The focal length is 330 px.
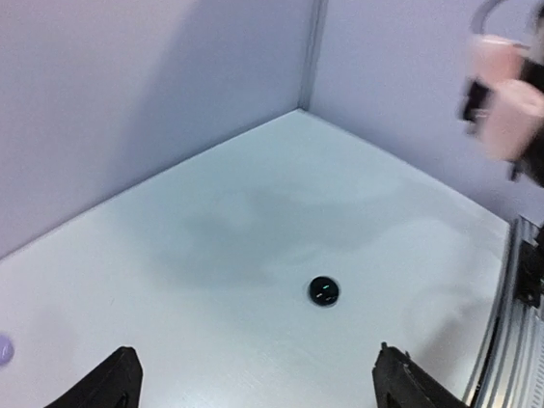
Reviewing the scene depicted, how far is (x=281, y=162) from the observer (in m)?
0.750

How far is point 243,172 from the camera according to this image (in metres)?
0.705

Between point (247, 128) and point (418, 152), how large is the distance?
19.01 inches

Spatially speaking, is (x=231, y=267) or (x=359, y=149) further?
(x=359, y=149)

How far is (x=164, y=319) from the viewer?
0.429 m

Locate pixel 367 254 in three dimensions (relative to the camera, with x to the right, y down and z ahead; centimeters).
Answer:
(17.1, 9.0, 57.3)

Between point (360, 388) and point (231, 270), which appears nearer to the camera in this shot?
point (360, 388)

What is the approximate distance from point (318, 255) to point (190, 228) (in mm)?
229

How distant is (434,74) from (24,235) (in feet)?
3.189

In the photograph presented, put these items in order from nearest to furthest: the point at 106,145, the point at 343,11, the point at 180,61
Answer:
the point at 106,145
the point at 180,61
the point at 343,11

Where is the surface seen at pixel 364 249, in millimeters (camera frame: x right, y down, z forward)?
(168, 83, 581)

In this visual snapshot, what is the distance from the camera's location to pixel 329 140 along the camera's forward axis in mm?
857

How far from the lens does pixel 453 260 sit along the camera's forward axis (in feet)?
1.912

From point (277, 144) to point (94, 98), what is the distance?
0.461 m

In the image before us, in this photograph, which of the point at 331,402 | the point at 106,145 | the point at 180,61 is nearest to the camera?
the point at 331,402

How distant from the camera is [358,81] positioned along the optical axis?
0.877 metres

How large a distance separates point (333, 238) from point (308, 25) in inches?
24.48

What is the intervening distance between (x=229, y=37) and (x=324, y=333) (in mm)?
601

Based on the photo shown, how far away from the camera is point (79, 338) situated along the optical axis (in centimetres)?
38.0

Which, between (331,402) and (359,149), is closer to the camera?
(331,402)

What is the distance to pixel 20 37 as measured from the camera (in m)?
0.313

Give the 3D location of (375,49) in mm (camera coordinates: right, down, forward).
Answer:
(284, -415, 794)

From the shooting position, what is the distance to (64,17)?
35.1cm
